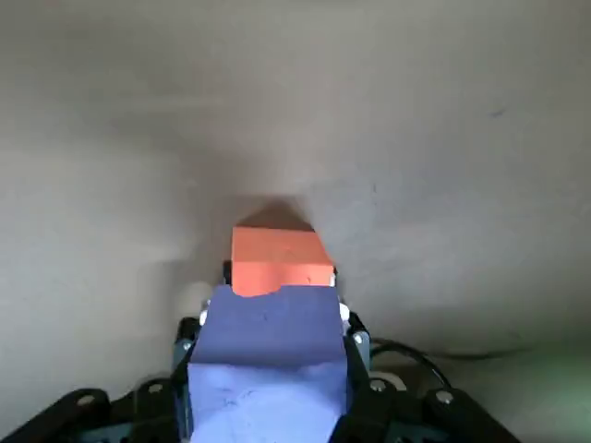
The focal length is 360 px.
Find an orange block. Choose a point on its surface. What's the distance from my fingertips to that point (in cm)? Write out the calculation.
Where the fingertips would meet: pixel (277, 348), depth: about 15.6 cm
Orange block: pixel (271, 258), depth: about 19.5 cm
Ahead = object depth - fingertip depth = 19.5 - 15.6 = 3.9 cm
Right of the fingertips: about -0.5 cm
Down from the fingertips: about -3.5 cm
Distance = sqrt(ahead^2 + right^2 + down^2) = sqrt(3.9^2 + (-0.5)^2 + (-3.5)^2) = 5.3 cm
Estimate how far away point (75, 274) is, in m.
0.257
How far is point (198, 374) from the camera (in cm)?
12.4
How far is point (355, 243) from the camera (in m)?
0.279
